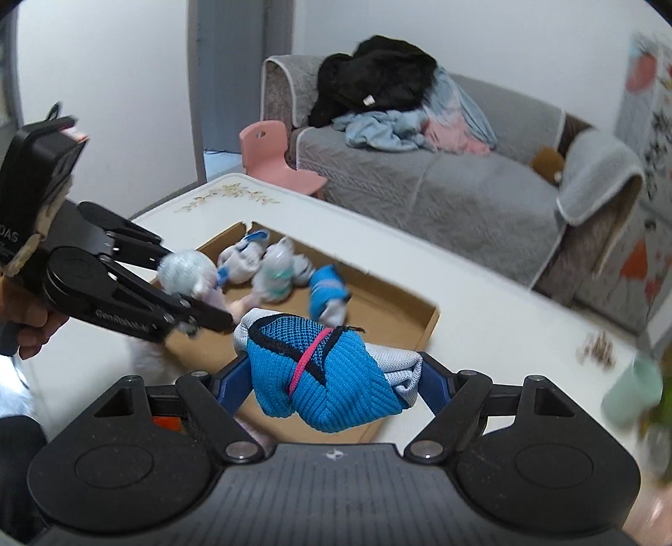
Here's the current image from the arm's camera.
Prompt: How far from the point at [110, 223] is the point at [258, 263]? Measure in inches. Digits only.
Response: 8.7

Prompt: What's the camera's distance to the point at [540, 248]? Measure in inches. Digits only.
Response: 35.5

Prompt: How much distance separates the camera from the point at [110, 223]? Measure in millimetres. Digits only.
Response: 162

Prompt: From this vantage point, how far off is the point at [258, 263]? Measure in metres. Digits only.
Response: 0.377

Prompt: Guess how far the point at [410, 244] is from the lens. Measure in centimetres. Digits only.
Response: 49.7

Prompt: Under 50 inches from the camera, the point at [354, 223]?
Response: yes

